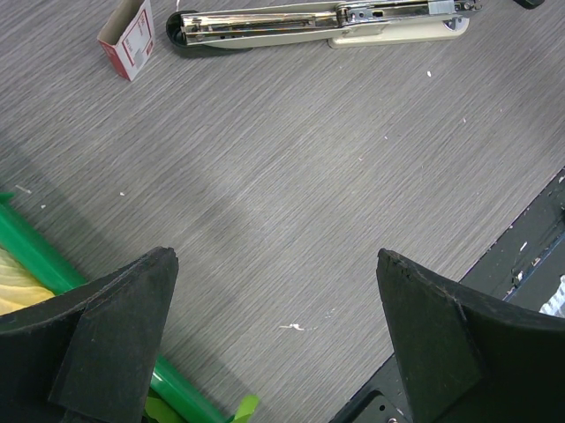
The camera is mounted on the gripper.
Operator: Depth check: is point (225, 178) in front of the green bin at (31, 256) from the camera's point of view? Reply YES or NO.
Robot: NO
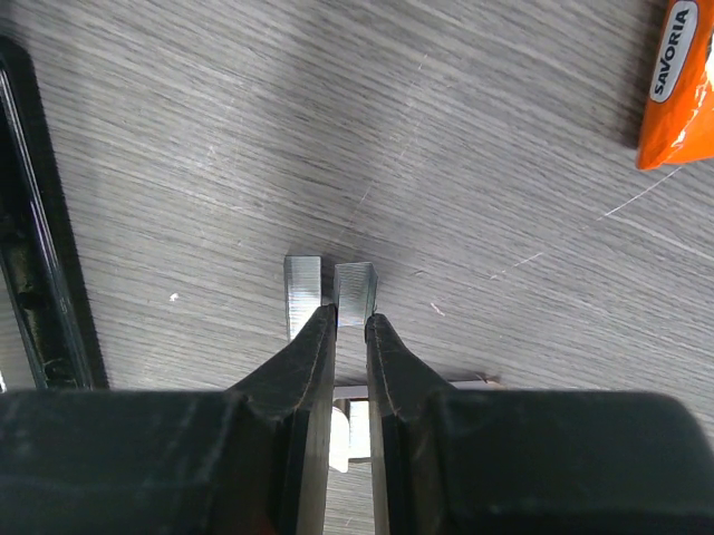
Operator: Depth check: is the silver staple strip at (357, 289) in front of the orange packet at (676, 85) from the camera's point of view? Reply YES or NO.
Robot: NO
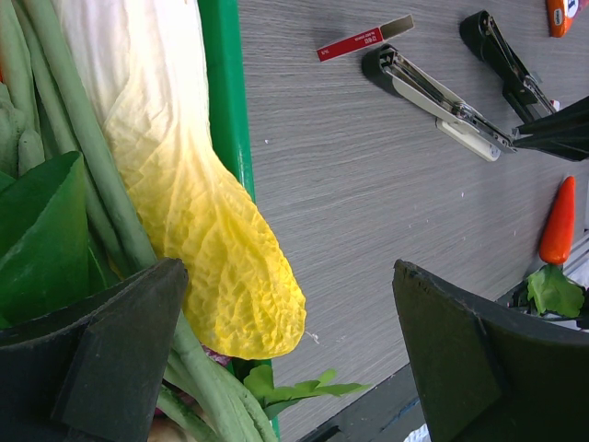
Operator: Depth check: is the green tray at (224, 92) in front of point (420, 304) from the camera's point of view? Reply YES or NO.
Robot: NO
